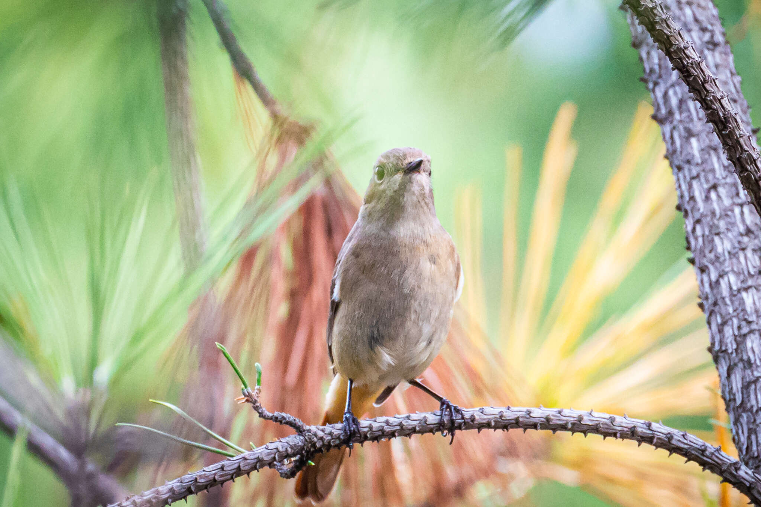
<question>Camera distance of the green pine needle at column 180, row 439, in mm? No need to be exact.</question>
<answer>Approximately 301 millimetres.</answer>
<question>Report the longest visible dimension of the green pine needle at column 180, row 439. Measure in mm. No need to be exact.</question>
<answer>Looks like 47 millimetres.</answer>
